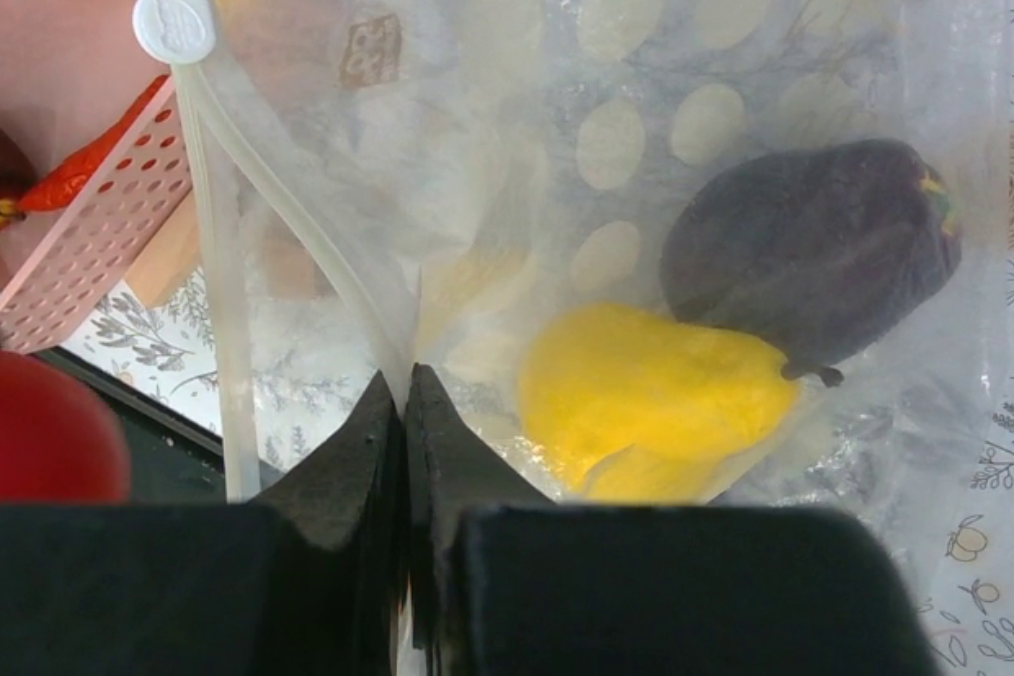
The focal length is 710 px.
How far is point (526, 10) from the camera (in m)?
0.29
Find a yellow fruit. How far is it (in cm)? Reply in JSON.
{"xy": [640, 381], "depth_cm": 22.5}
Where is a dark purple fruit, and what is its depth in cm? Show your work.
Position in the image: (813, 239)
Edge pixels: (735, 167), (886, 332)
Size in the image = √((886 - 735)² + (332 - 167)²) = 224 px
True size ≈ 7.9 cm
Distance = focal length · true size / size in the image = 710 · 7.9 / 224 = 25.0 cm
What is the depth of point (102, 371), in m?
0.42
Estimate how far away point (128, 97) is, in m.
0.39
